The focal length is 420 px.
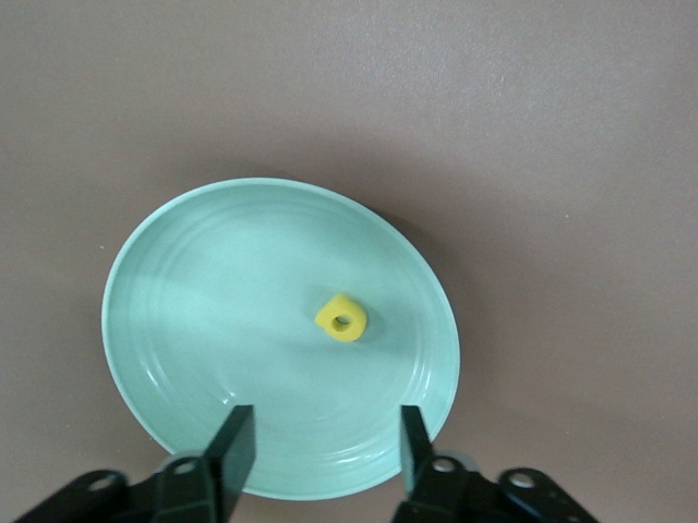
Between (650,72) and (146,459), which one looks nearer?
(650,72)

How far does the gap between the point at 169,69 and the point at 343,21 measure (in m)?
0.09

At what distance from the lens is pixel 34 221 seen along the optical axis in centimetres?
24.7

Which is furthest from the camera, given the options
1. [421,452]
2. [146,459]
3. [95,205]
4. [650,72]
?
[146,459]

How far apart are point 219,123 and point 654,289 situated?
24.5 cm

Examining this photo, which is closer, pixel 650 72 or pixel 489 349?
pixel 650 72

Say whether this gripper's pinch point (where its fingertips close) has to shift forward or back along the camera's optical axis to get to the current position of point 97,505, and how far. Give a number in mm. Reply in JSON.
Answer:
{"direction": "back", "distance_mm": 67}

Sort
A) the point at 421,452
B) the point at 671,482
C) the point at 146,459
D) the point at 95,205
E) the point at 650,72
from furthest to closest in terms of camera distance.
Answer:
the point at 146,459, the point at 671,482, the point at 95,205, the point at 650,72, the point at 421,452

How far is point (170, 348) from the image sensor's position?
25.6 cm

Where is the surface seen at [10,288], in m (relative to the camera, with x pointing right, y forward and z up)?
(-0.216, 0.264, -0.014)

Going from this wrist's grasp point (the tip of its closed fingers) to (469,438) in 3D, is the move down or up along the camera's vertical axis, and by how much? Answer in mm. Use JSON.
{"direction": "down", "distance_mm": 47}

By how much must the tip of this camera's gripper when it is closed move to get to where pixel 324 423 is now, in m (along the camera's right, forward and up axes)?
(-0.007, 0.100, -0.036)

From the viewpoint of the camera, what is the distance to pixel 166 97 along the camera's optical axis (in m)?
0.22

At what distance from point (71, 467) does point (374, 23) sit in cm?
36.0

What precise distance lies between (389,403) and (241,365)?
0.09 metres

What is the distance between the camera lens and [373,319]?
0.786 ft

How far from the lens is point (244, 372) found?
26.1cm

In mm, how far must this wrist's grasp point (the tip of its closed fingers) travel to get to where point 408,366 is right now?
90

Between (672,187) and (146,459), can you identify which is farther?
(146,459)

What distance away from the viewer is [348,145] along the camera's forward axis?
0.21 m

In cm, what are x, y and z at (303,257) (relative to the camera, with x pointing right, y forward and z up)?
(-2.7, 23.2, 0.5)

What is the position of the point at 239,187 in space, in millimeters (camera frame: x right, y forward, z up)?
(-55, 207, 38)

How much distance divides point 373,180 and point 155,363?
0.561 ft

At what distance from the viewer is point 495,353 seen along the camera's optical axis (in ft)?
0.80

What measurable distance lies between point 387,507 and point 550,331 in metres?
0.17

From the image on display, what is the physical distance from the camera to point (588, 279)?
8.85 inches

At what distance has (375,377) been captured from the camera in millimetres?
251
